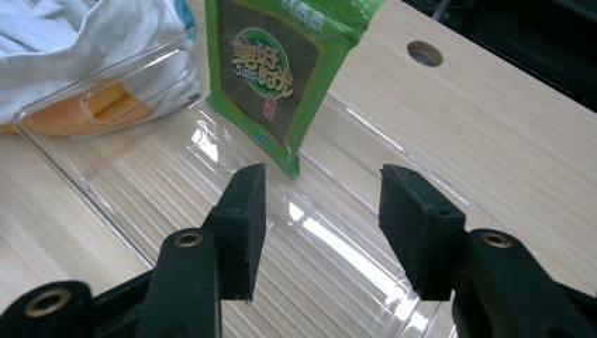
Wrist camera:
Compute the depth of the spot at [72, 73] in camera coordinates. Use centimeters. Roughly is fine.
18

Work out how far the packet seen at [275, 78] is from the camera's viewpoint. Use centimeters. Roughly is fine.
21

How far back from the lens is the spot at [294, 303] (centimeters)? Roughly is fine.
22

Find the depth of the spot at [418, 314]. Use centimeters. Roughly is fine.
23

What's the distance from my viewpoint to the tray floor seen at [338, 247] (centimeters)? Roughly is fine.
24

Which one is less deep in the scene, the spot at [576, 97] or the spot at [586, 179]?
spot at [586, 179]

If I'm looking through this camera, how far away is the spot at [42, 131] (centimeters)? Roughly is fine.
23

